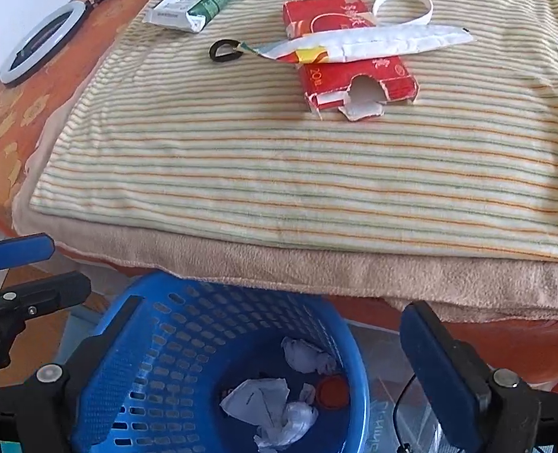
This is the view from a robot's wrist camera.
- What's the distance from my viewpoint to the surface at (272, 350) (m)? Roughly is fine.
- The camera is 0.49m from the surface at (272, 350).
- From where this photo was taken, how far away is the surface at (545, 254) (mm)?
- I'd estimate 176mm.
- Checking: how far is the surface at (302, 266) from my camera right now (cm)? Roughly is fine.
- It's 22cm away.
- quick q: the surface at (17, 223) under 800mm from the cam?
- Yes.
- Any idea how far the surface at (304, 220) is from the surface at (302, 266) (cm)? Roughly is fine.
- Somewhere around 3cm.
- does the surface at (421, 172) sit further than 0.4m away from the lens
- No.
